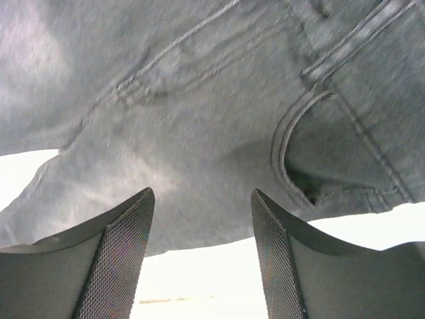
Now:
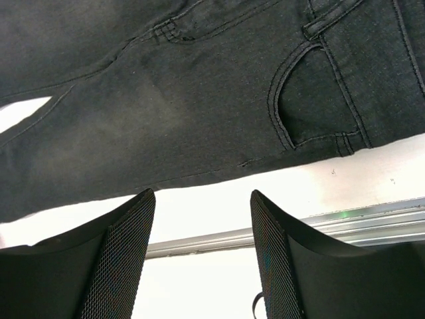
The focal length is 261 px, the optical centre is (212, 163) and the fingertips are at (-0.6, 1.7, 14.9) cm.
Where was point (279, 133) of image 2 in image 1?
[291, 195]
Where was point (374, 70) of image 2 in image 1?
[408, 114]
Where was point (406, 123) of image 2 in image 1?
out of view
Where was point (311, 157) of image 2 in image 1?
[337, 212]
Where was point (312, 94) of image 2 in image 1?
[327, 151]
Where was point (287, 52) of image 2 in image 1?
[286, 105]
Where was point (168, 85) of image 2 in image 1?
[150, 151]
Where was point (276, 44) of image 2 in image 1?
[270, 96]
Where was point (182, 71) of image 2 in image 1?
[162, 135]
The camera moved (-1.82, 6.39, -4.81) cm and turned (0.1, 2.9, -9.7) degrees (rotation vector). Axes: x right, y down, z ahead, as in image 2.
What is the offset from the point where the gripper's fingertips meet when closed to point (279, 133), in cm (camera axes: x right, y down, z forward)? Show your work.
Match in image 1: (291, 195)
Lens distortion: small
Without the rotation = (291, 195) rotated by (-0.1, -2.9, 9.7) degrees = (270, 207)
Parallax in y = 207 − 133 = 74 px
Pixels from centre = 207 − 163 = 44 px
Depth = (focal length × move down − pixels from centre × move ahead) / parallax = (261 × 6.39 − 44 × (-4.81)) / 74 = (1667.79 − (-211.64)) / 74 = 1879.43 / 74 = 25.4 cm
Right of the camera = (x − centre x) × depth / focal length = (279 − 212) × 25.4 / 261 = 6.5 cm
Down from the camera = (y − centre y) × depth / focal length = (133 − 163) × 25.4 / 261 = -2.9 cm
Offset = (right, down, depth) − fingertips = (6.5, -2.9, 25.4) − (-0.6, 1.7, 14.9) = (7.1, -4.6, 10.5) cm
Would closing now pinch that exact spot? no
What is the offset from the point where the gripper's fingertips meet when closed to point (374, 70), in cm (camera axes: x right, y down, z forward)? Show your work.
Match in image 1: (408, 114)
Lens distortion: small
Without the rotation = (408, 114) rotated by (-0.1, -2.9, 9.7) degrees = (393, 148)
Parallax in y = 148 − 70 = 78 px
Pixels from centre = 148 − 163 = -15 px
Depth = (focal length × move down − pixels from centre × move ahead) / parallax = (261 × 6.39 − (-15) × (-4.81)) / 78 = (1667.79 − 72.15) / 78 = 1595.64 / 78 = 20.5 cm
Right of the camera ≈ 12.9 cm
Down from the camera ≈ -7.4 cm
Offset = (right, down, depth) − fingertips = (12.9, -7.4, 20.5) − (-0.6, 1.7, 14.9) = (13.5, -9.1, 5.6) cm
Would closing now pinch that exact spot? no
